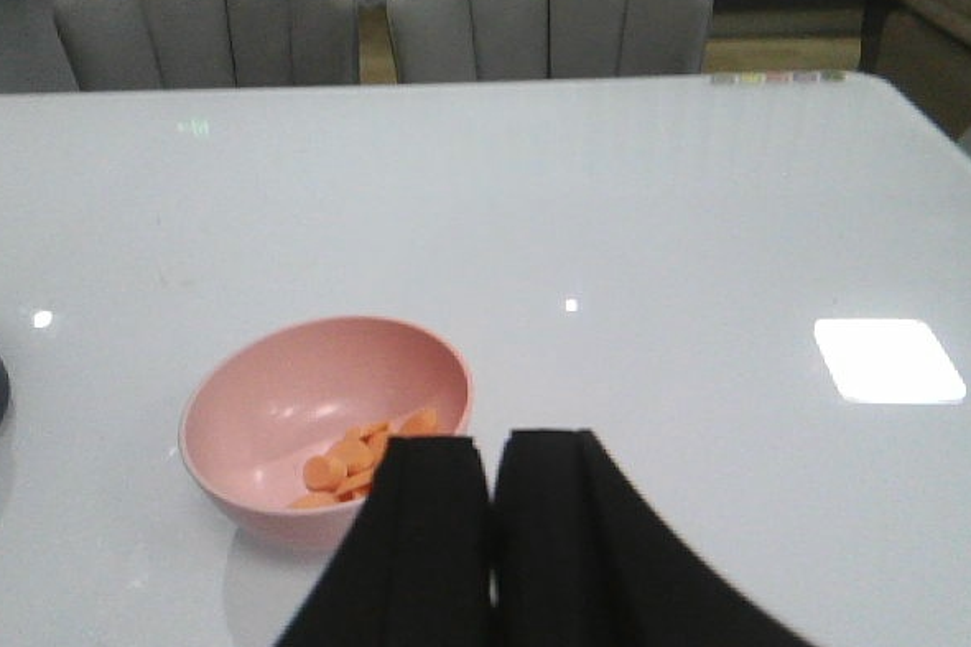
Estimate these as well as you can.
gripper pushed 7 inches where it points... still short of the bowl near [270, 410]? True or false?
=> True.
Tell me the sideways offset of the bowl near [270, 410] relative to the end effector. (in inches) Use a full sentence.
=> To line the gripper up with the bowl near [270, 410], it needs to move 4.2 inches to the left.
